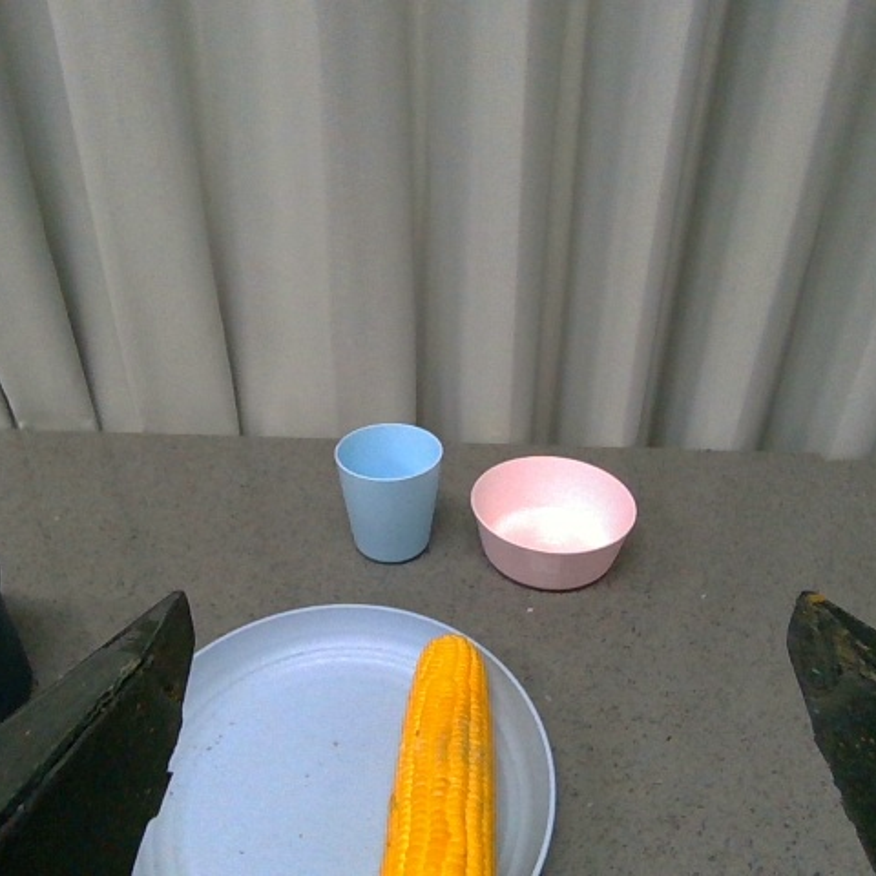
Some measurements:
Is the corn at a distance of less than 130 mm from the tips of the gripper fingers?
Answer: no
